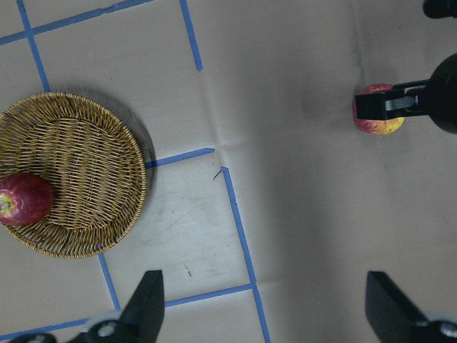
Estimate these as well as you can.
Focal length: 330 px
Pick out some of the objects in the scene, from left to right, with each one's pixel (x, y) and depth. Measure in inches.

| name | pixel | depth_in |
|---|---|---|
| dark red apple | [26, 198] | 18.0 |
| wicker basket | [94, 165] | 19.7 |

